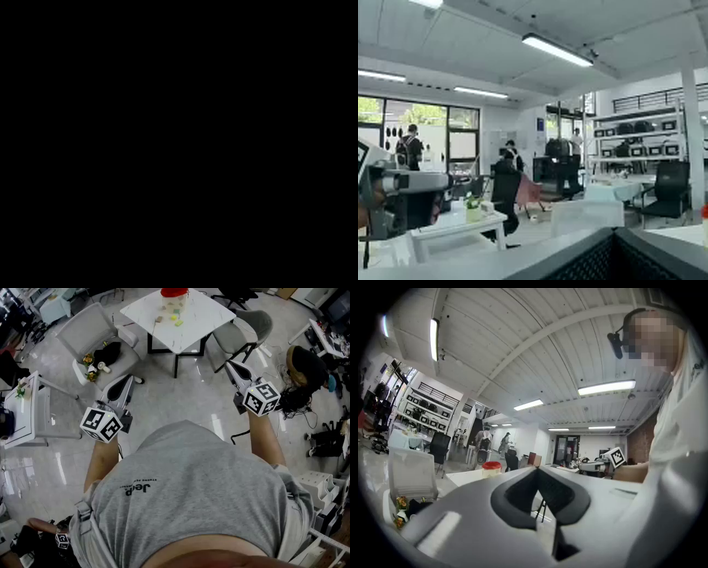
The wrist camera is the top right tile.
[request] Please compute the straight-line distance between the point at (x=688, y=115) and the point at (x=624, y=99). [feet]
[reply] 7.7
[request] In this picture, how far from the camera is the point at (x=705, y=126) (feet)?
[reply] 16.4
[request] Which is closer: the point at (x=465, y=67), the point at (x=688, y=115)?
[reply] point at (x=688, y=115)
